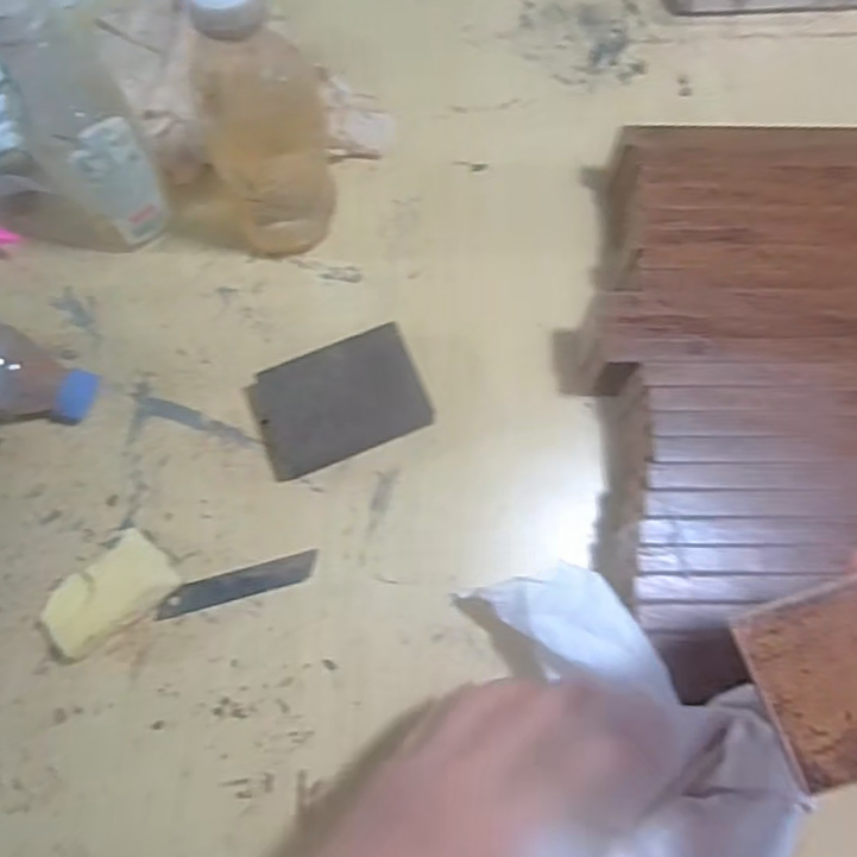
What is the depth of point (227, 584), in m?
0.49
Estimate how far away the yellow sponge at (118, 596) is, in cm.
47.2
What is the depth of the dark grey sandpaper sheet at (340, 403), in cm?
51.3
